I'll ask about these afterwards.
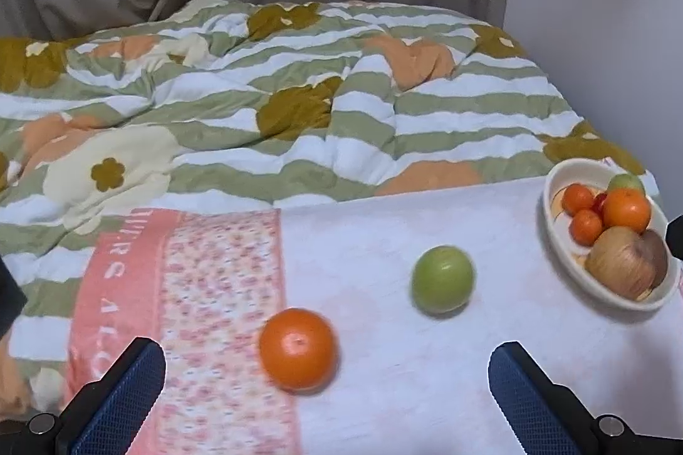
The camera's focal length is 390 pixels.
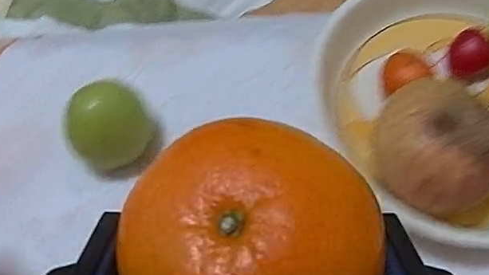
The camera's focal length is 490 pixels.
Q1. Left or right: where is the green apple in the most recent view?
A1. Left

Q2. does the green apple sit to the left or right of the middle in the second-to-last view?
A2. Right

